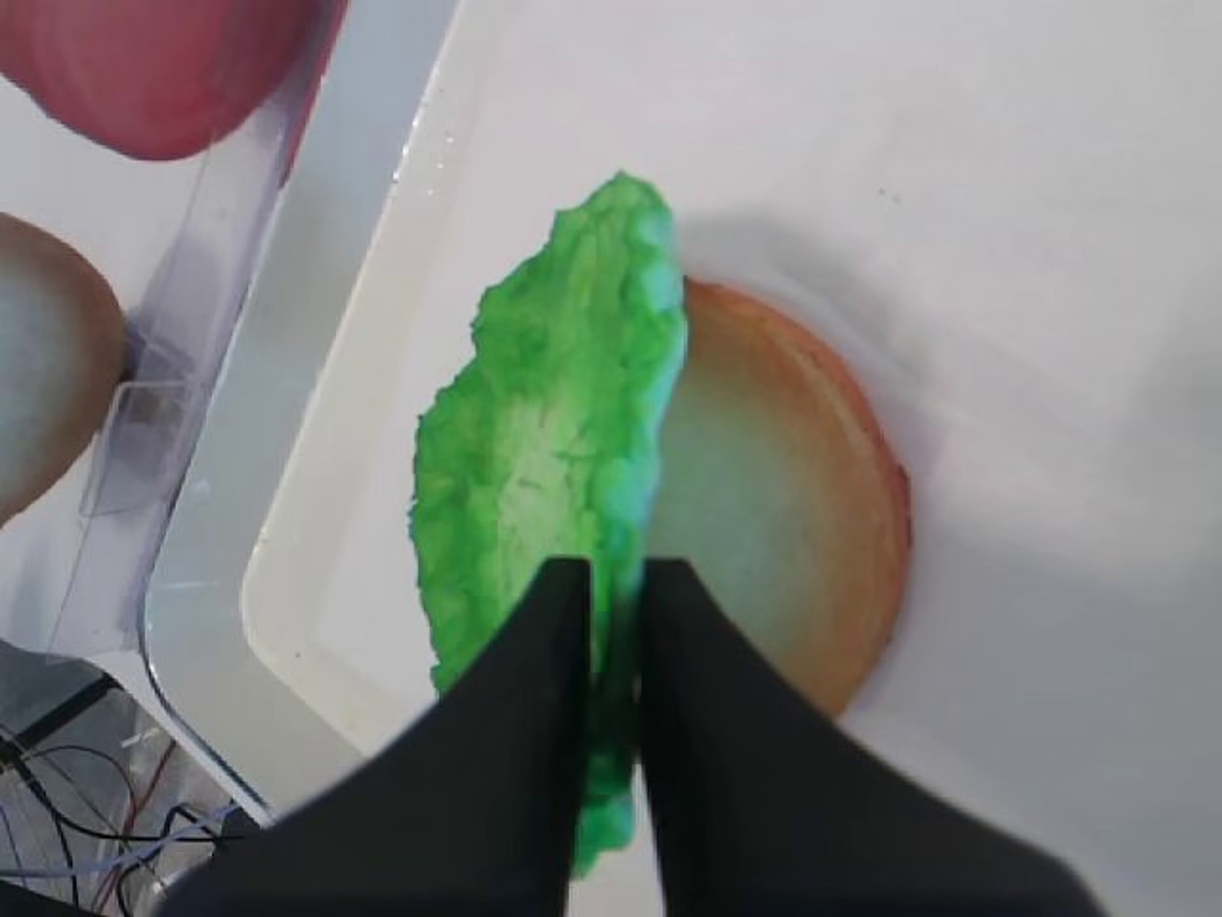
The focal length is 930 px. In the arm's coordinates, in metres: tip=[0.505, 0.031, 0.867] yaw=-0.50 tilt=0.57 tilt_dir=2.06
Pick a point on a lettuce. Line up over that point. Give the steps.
Lettuce: pixel (545, 480)
Going straight down, the gripper lands at: (612, 620)
Gap right in the image: about -0.016 m
Gap up in the image: about 0.016 m
Image right, in the arm's axes = (cos(yaw), sin(yaw)) = (cos(-0.50), sin(-0.50)) = (0.878, -0.479)
Image up, in the arm's axes = (-sin(yaw), cos(yaw)) = (0.479, 0.878)
Move = gap right * image right + gap up * image up = -0.016 * (0.878, -0.479) + 0.016 * (0.479, 0.878) = (-0.006, 0.022) m
Target = tip + move = (0.505, 0.031) + (-0.006, 0.022) = (0.499, 0.053) m
Length of the move = sqrt((-0.006)^2 + 0.022^2) = 0.023 m
Lined up already (within 0.02 m)? 0.023 >= 0.02, so no
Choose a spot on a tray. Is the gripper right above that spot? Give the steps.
Tray: pixel (308, 575)
Going straight down, the gripper lands at: (612, 620)
Gap right in the image: about -0.138 m
Gap up in the image: about -0.027 m, ignoring height (the point only appears above the landing spot because of the viewpoint)
Image right, in the arm's axes = (cos(yaw), sin(yaw)) = (cos(-0.50), sin(-0.50)) = (0.878, -0.479)
Image up, in the arm's axes = (-sin(yaw), cos(yaw)) = (0.479, 0.878)
Move = gap right * image right + gap up * image up = -0.138 * (0.878, -0.479) + (-0.027) * (0.479, 0.878) = (-0.134, 0.042) m
Target = tip + move = (0.505, 0.031) + (-0.134, 0.042) = (0.371, 0.073) m
Length of the move = sqrt((-0.134)^2 + 0.042^2) = 0.140 m
Lined up (within 0.02 m)? 0.140 >= 0.02, so no
